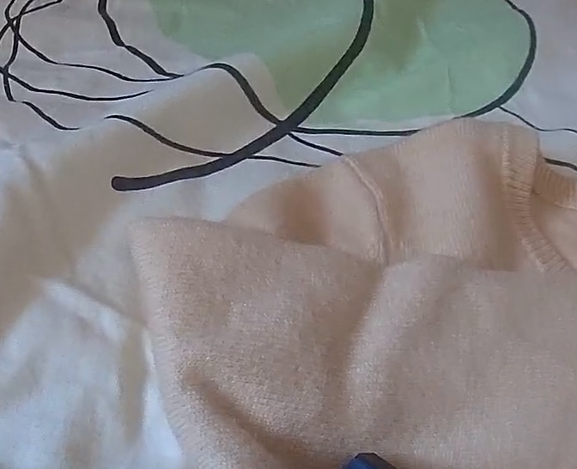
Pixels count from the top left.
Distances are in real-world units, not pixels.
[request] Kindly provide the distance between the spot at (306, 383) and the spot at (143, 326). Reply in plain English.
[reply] Looks like 4.4 centimeters.
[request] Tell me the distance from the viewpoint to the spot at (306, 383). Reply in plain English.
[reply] Depth: 14.8 centimeters.
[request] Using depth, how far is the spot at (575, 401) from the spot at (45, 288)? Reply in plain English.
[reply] It comes to 14.7 centimeters.
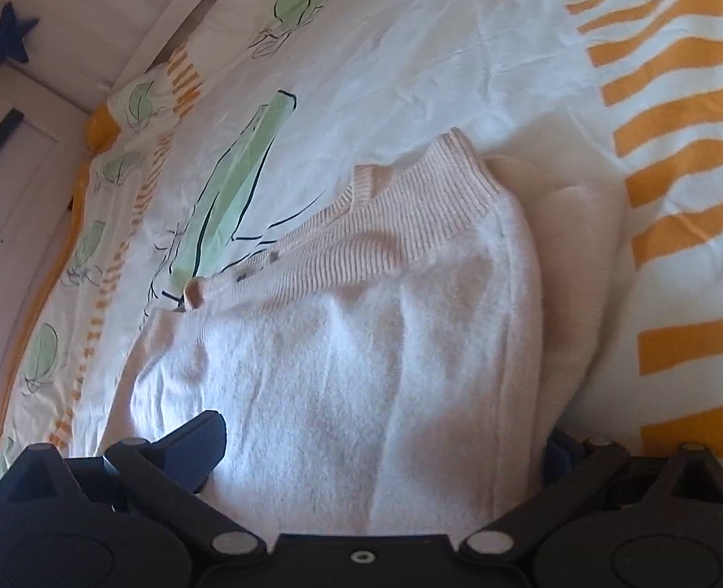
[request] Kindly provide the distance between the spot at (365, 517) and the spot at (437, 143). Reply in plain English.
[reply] Looks like 16.2 centimeters.
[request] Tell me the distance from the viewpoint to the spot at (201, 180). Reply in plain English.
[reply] Depth: 56.3 centimeters.
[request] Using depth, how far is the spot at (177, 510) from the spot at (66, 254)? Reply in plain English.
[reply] It comes to 117.9 centimeters.
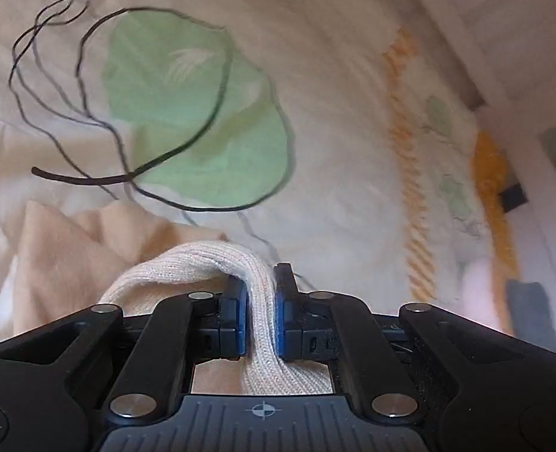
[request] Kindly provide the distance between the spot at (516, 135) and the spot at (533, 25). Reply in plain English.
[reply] Looks like 35.6 centimeters.
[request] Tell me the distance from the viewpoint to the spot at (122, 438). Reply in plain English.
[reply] Depth: 5.5 centimeters.
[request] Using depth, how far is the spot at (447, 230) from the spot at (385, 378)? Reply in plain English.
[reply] It comes to 82.7 centimeters.
